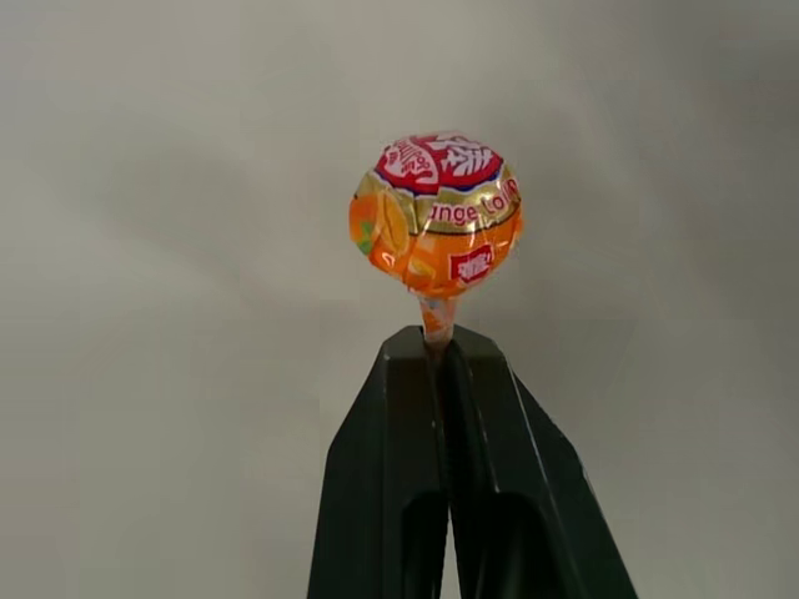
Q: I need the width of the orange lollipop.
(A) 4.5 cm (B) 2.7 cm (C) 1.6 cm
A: (B) 2.7 cm
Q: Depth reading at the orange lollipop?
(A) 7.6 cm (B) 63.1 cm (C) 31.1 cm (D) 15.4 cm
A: (A) 7.6 cm
